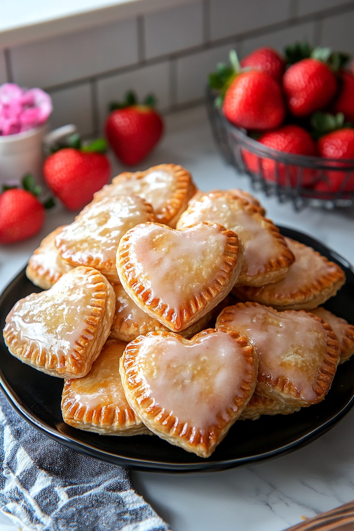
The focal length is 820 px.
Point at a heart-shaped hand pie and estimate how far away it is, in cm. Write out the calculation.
Location: (189, 385)
Edges: (121, 381), (253, 388)
Apparent size = √((253 - 121)² + (388 - 381)²) = 132 px
True size ≈ 6.9 cm
Distance = focal length · true size / apparent size = 820 · 6.9 / 132 = 42.9 cm
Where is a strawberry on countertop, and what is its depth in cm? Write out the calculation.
Location: (77, 172)
Edges: (59, 198), (100, 139)
Apparent size = √((100 - 59)² + (198 - 139)²) = 72 px
True size ≈ 5.3 cm
Distance = focal length · true size / apparent size = 820 · 5.3 / 72 = 60.4 cm
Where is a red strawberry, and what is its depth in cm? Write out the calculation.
Location: (285, 145)
Edges: (250, 170), (314, 142)
Apparent size = √((314 - 250)² + (170 - 142)²) = 70 px
True size ≈ 5.1 cm
Distance = focal length · true size / apparent size = 820 · 5.1 / 70 = 59.7 cm
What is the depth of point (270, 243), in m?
0.48
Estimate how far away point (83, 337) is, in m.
0.46
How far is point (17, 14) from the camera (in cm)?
62.0
